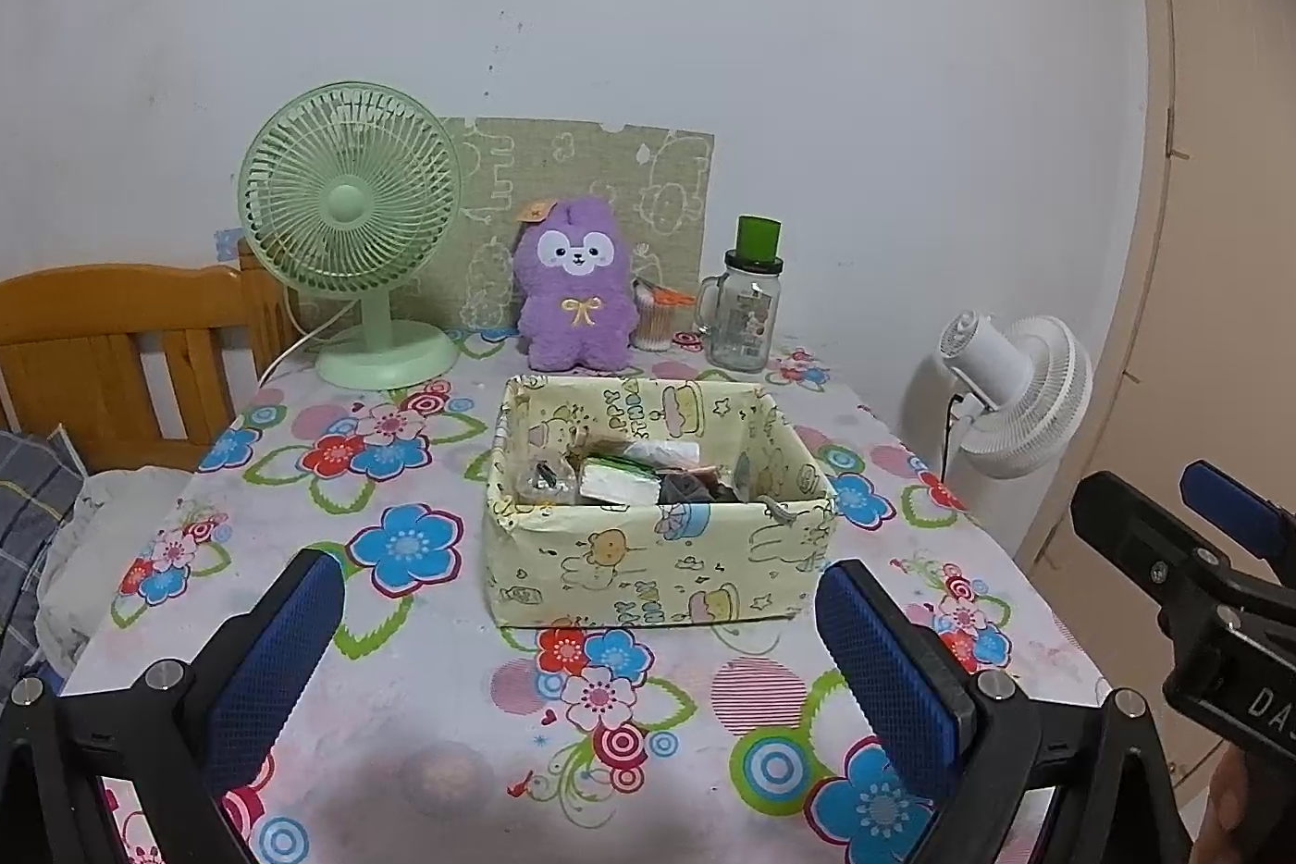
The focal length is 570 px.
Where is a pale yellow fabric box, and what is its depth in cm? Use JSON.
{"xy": [588, 565], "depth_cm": 28.9}
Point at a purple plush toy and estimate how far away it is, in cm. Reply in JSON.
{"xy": [573, 265], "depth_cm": 64.8}
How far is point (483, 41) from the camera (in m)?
0.604
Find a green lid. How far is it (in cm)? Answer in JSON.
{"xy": [758, 236], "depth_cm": 62.3}
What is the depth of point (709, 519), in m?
0.284
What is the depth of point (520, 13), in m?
0.593
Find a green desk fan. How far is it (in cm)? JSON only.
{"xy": [347, 181], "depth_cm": 45.4}
